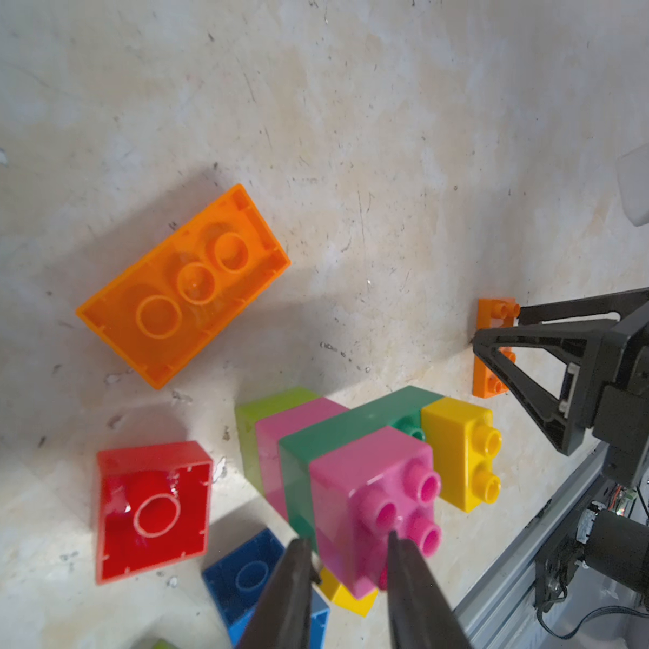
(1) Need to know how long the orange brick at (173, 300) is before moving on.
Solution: 6.1 cm
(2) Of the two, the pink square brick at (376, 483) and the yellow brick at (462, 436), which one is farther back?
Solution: the yellow brick
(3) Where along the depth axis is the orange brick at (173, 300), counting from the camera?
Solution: 11.5 cm
